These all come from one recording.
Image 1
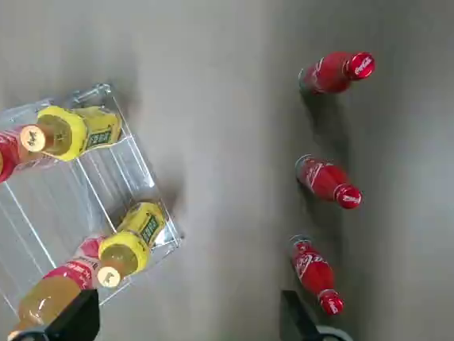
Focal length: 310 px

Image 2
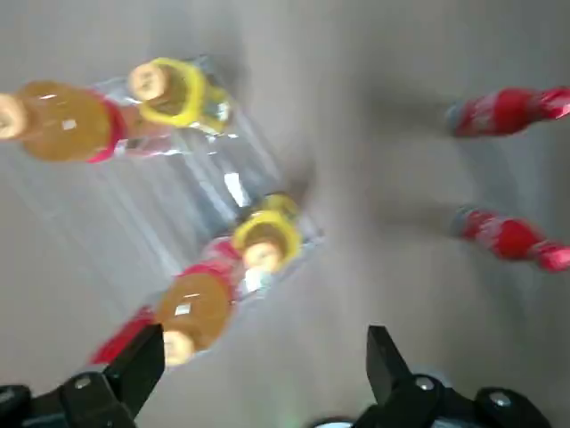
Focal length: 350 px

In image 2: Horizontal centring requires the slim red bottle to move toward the left.
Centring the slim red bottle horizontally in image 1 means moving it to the left.
